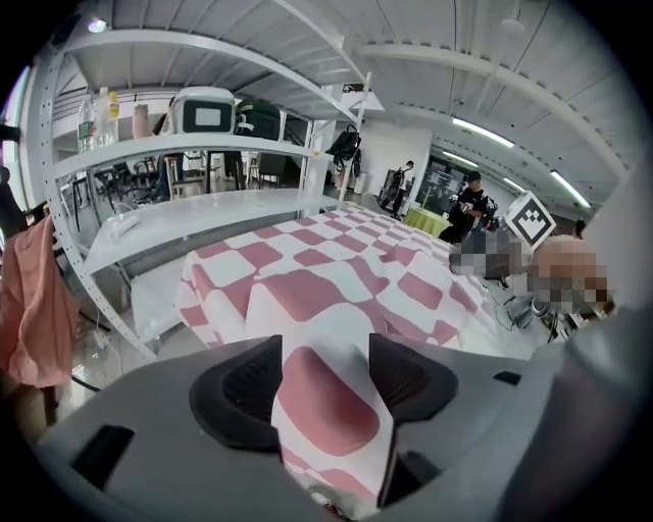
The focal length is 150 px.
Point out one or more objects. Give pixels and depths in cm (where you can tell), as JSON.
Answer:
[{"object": "cloth", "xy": [327, 399]}, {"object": "white shelf rack", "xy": [205, 144], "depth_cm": 45.1}]

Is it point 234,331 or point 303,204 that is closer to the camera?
point 234,331

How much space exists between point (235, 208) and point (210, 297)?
0.84 meters

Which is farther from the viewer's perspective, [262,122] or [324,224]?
[262,122]

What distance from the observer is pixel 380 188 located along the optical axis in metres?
4.65

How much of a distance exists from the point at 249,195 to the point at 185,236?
73.9 cm

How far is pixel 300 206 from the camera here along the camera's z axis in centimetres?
117.5

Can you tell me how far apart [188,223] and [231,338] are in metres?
0.72

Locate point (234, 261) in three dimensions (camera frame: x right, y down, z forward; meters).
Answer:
(-0.169, 0.005, 0.259)

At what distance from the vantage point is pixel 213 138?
46.4 cm

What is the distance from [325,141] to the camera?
1.57 m

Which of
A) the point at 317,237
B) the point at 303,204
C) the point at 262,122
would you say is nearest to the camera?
the point at 317,237

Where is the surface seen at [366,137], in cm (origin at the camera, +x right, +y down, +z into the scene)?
(125.3, -380.9, 399.9)

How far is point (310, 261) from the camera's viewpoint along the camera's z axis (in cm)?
30.5

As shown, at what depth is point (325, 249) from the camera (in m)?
0.36

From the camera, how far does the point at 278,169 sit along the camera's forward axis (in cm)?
216.0

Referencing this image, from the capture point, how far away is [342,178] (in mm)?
4608

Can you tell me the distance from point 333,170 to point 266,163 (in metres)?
3.70
